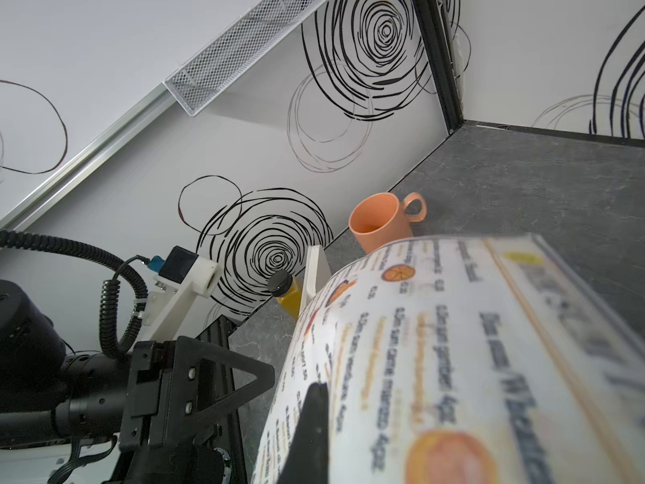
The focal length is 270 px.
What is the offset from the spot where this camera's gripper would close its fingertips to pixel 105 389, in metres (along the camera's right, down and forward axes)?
(-0.163, 0.052, 0.108)

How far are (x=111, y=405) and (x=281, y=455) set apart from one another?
0.622ft

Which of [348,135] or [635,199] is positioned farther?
[348,135]

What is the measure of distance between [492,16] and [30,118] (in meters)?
0.773

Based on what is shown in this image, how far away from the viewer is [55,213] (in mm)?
458

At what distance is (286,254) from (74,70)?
18.03 inches

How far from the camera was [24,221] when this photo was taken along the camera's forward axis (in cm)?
43.0

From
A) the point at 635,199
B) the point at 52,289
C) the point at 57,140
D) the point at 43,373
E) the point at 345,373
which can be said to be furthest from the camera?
the point at 52,289

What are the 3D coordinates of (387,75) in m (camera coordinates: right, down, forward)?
(0.140, -0.333, 0.578)

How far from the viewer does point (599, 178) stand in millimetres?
376

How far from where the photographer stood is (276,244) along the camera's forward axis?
2.095ft

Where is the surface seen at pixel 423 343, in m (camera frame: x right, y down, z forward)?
(0.025, 0.023, 0.066)

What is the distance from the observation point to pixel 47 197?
1.419ft

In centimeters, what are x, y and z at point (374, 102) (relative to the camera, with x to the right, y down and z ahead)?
(11.5, -28.6, 59.1)

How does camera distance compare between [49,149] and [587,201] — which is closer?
[587,201]

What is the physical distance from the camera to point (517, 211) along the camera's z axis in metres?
0.412

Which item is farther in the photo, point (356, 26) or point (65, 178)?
point (356, 26)

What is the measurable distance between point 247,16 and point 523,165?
0.504 m

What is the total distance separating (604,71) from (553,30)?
3.79 inches

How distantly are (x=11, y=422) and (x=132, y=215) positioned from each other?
377 millimetres

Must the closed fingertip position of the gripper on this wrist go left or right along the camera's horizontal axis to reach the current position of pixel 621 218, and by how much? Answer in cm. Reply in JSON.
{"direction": "right", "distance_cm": 37.1}

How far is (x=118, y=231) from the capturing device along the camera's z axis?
1.655 feet

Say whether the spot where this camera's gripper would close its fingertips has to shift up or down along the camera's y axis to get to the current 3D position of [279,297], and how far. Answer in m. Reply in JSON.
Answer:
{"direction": "down", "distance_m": 0.033}

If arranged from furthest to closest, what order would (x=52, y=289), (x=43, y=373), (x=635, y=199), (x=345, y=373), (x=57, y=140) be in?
(x=52, y=289) → (x=57, y=140) → (x=635, y=199) → (x=43, y=373) → (x=345, y=373)

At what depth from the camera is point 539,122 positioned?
1.695 ft

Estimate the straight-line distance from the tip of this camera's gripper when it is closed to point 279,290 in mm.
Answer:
348

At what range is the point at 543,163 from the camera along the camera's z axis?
0.441 meters
